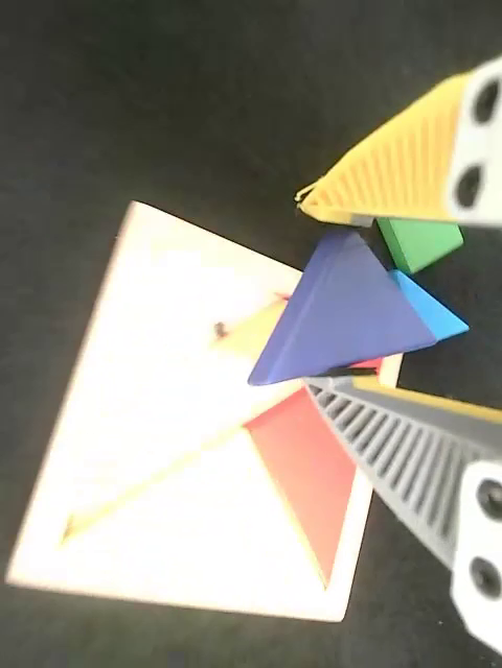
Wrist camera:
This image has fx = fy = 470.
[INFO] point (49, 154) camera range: 152 millimetres
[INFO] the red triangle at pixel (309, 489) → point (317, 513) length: 10 millimetres
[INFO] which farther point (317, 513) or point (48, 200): point (317, 513)
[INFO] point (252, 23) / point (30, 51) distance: 83 millimetres
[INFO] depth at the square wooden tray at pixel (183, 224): 162 millimetres
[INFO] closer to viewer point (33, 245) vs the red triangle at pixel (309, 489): point (33, 245)
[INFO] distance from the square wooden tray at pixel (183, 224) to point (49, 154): 47 millimetres
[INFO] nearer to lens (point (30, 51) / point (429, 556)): point (30, 51)
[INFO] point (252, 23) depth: 182 millimetres
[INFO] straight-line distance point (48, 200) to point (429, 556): 203 millimetres
